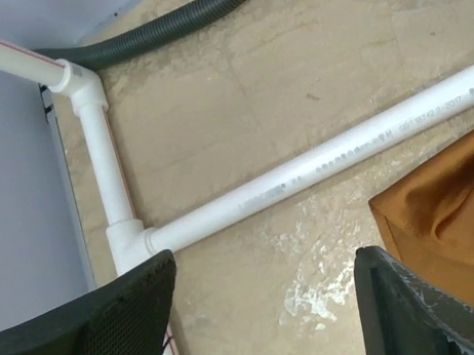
Give me the fingertip distance to the white pipe seen at (x=462, y=90). (Unit: millimetres) Answer in JSON.
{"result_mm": 207}

Please find the distance between the black hose and the gripper's fingertips. (Unit: millimetres) Answer in JSON.
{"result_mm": 321}

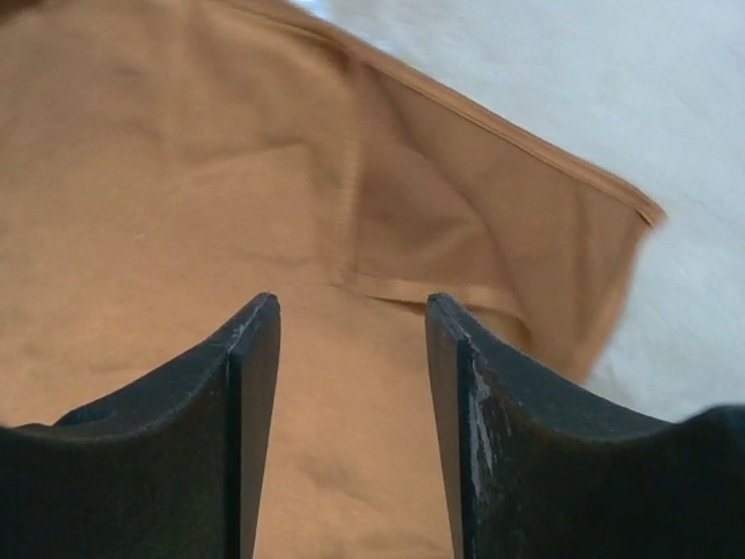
Give me the fingertip distance to the cloth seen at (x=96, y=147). (Unit: millimetres) Answer in JSON.
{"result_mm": 165}

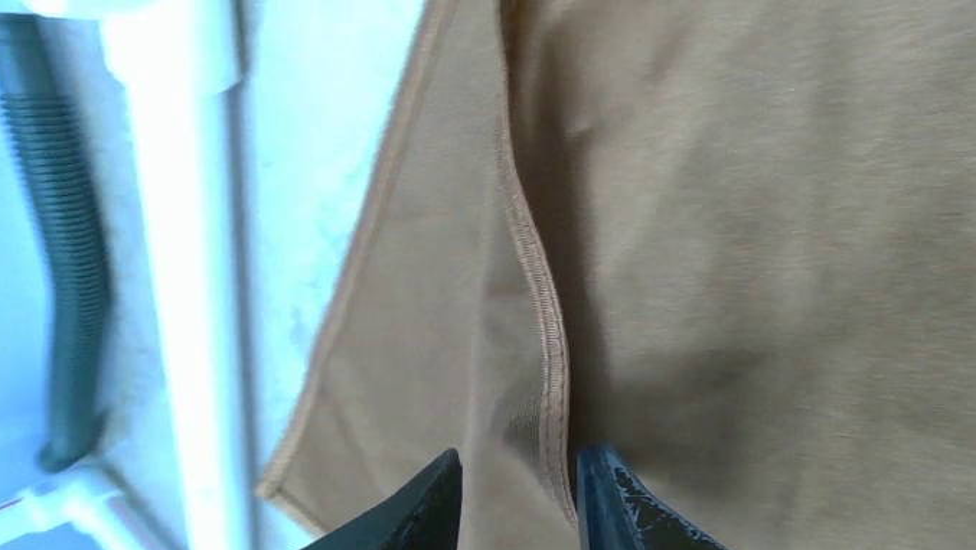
Give me the fingertip distance to the white pipe seen at (x=167, y=36). (Unit: millimetres) Answer in JSON.
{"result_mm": 158}

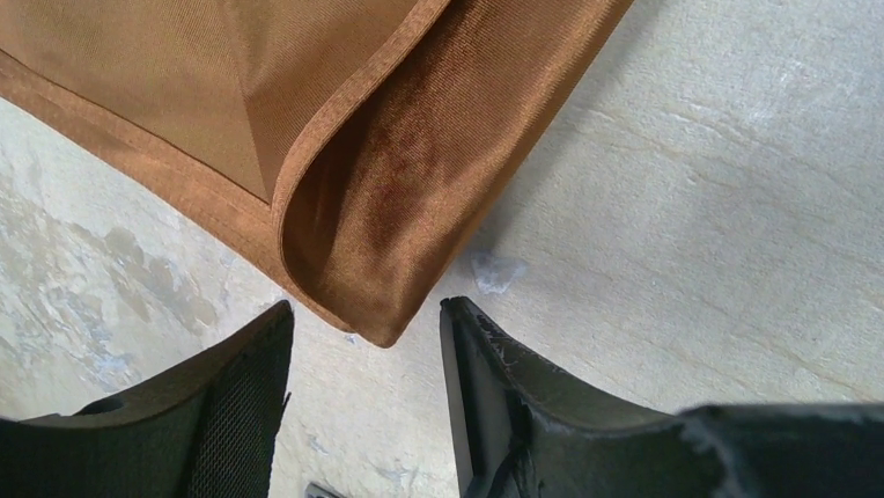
Give me the fingertip distance to the cloth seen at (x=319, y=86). (Unit: millimetres) Answer in JSON.
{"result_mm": 65}

